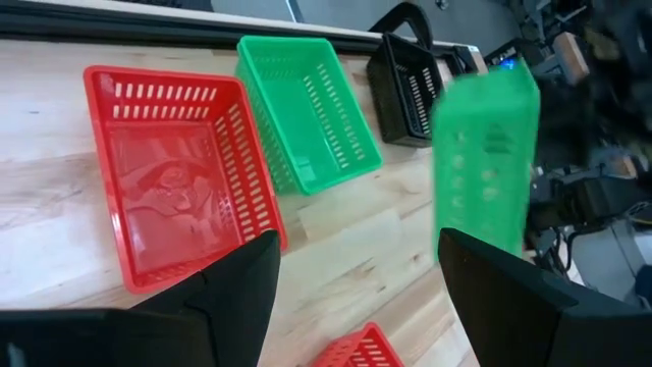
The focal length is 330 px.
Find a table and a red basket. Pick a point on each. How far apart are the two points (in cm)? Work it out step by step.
Table: pixel (351, 253), depth: about 37.3 cm
Red basket: pixel (174, 184), depth: about 27.7 cm
Gap in the image plane: about 17.4 cm
Depth gap = 37.3 - 27.7 = 9.6 cm
Straight-line distance = sqrt(gap in the image plane^2 + depth gap^2) = sqrt(17.4^2 + 9.6^2) = 19.9 cm
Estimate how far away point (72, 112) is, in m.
0.252
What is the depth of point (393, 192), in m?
0.449
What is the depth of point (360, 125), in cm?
36.2
